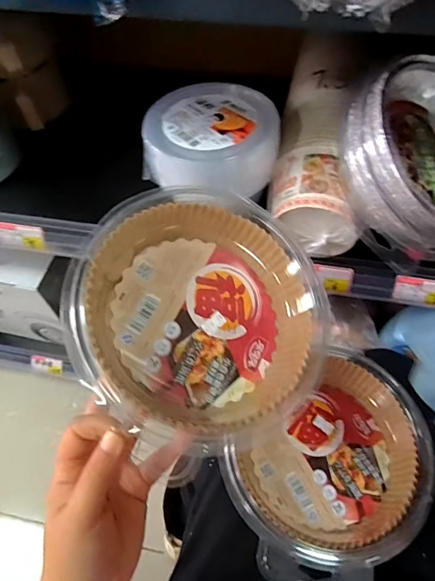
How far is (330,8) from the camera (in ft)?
0.983

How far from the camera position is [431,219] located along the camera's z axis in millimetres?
377

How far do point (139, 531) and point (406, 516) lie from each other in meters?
0.252

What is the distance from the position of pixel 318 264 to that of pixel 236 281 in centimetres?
16.8

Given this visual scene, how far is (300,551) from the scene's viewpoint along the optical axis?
1.226ft

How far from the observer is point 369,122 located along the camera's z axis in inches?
15.17

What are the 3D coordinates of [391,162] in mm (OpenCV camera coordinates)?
(153, -112, 372)

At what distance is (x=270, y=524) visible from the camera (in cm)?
37.7

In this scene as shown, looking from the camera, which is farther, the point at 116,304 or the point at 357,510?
the point at 357,510

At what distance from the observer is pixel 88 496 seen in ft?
0.917

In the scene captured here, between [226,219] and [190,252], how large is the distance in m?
0.044

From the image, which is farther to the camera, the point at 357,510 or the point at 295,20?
the point at 357,510

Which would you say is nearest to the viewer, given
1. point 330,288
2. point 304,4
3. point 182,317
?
point 304,4

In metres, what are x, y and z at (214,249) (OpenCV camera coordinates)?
(-0.002, -0.039, 0.404)

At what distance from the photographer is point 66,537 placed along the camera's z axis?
0.905 ft

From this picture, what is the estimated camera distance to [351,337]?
658mm

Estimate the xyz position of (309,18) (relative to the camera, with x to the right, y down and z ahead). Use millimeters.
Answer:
(66, -194, 305)

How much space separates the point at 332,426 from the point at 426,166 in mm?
296

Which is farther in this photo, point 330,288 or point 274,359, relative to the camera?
point 330,288

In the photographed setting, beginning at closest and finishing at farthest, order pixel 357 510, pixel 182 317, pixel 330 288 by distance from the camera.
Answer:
pixel 182 317, pixel 357 510, pixel 330 288

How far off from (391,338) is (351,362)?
0.806ft

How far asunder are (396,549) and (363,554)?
0.105ft

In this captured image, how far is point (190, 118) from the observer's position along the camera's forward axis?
0.473 m
